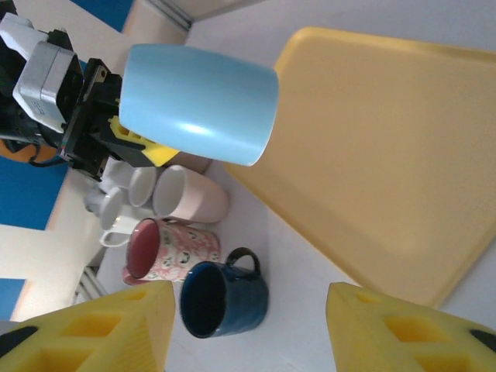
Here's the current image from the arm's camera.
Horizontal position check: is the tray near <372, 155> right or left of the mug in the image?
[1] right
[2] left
1
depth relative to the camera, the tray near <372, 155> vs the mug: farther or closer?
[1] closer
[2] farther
2
